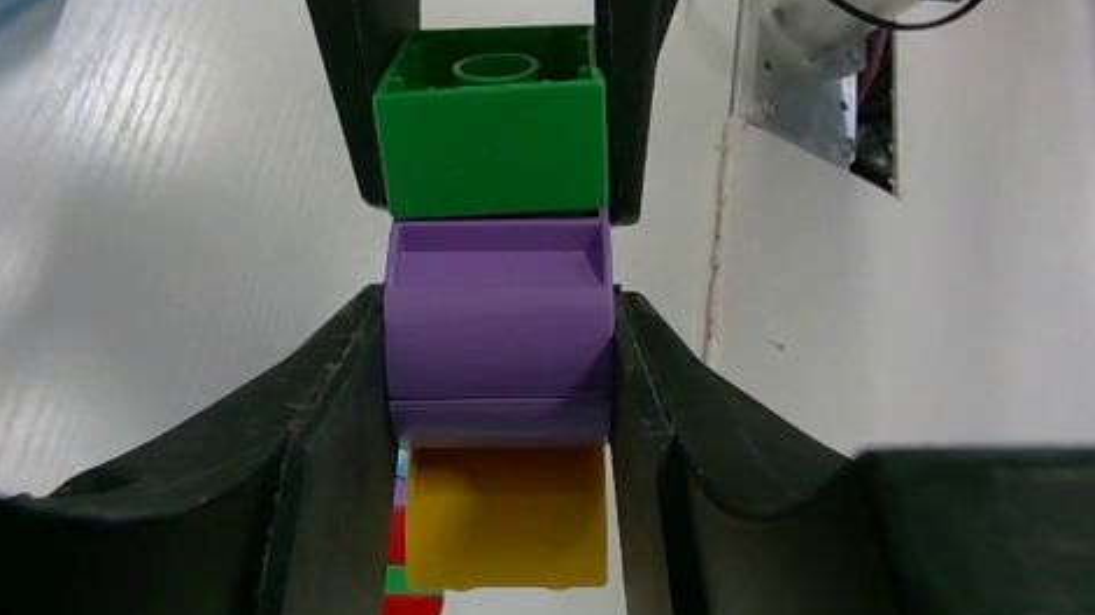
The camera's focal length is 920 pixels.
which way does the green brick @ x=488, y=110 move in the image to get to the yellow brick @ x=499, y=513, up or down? down
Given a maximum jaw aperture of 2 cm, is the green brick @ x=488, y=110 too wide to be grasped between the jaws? yes
